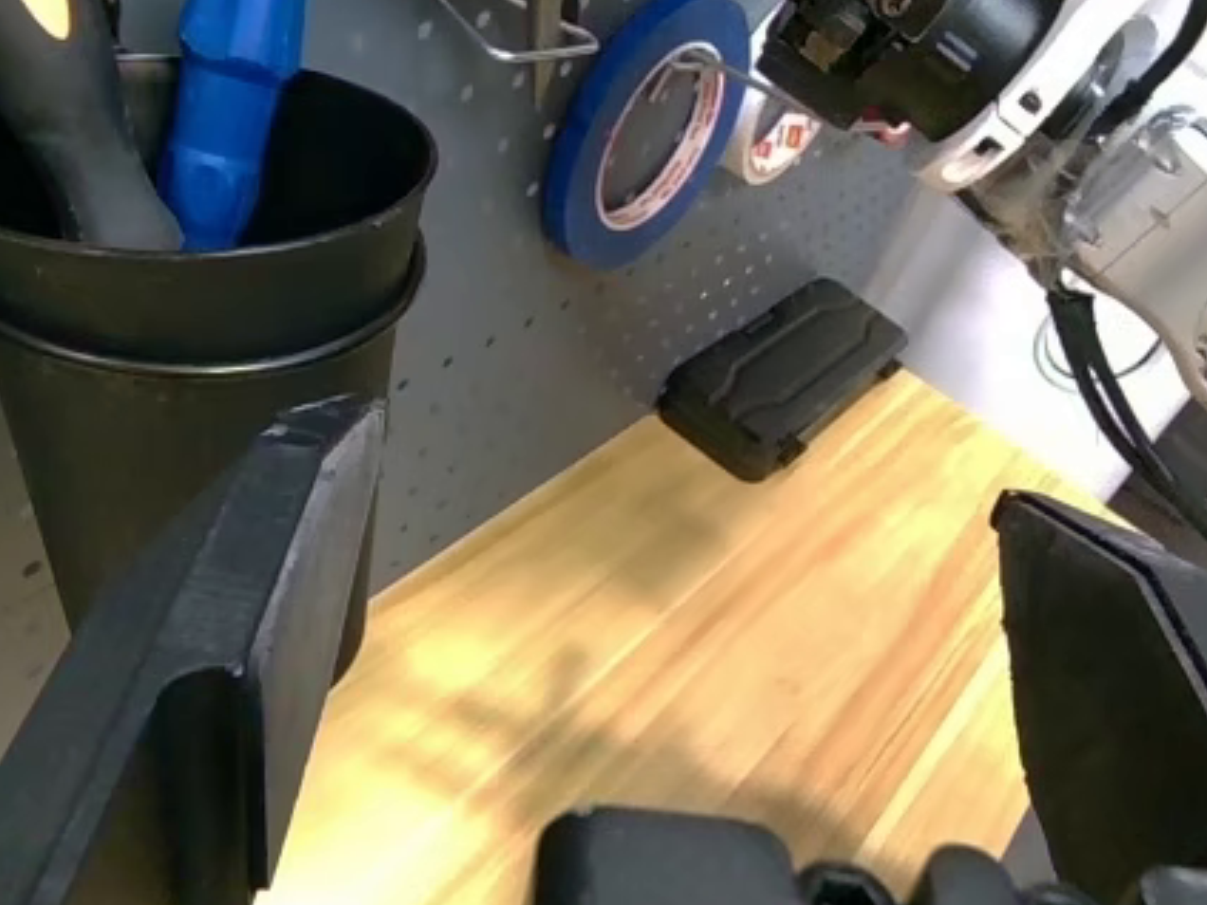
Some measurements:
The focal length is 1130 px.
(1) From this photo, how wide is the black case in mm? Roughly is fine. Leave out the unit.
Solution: 81
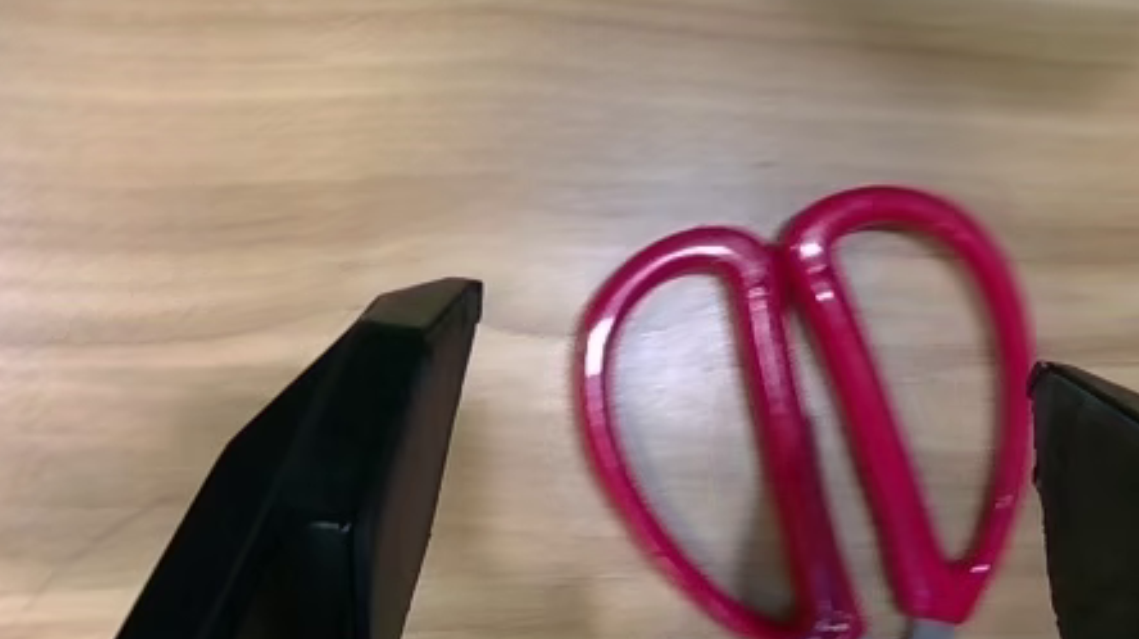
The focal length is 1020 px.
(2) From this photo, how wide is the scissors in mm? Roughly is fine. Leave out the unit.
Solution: 87
